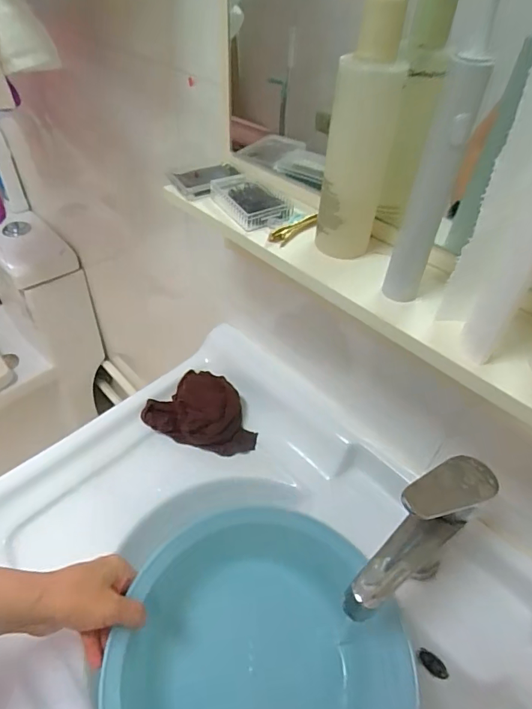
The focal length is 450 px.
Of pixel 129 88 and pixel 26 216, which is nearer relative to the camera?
pixel 129 88

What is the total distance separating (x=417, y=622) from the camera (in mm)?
500

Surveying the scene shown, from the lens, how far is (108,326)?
1342mm

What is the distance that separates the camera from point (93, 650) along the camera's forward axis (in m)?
0.420

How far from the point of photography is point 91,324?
1270mm

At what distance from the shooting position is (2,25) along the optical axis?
438 millimetres

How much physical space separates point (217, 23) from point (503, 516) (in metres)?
0.693

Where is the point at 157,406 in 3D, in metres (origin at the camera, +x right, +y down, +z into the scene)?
(-0.154, 0.073, 0.632)

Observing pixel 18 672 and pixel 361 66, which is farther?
pixel 18 672

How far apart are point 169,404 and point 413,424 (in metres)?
0.327

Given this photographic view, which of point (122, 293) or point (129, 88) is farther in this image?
point (122, 293)

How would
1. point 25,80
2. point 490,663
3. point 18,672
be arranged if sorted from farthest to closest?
point 25,80 → point 490,663 → point 18,672

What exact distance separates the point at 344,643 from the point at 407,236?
45.3 cm

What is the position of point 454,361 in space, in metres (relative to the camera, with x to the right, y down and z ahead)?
(0.129, 0.004, 0.310)

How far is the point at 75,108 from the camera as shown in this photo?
2.477ft

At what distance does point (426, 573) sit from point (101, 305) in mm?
1117

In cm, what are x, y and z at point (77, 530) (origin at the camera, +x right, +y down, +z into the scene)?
(-22.8, 21.2, 54.7)

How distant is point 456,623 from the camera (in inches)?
19.46

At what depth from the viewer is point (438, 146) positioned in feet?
0.885

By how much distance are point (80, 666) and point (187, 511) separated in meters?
0.191

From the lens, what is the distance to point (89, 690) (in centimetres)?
42.7

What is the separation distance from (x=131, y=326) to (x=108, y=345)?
89 millimetres

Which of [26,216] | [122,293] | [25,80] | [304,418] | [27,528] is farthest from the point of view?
[122,293]
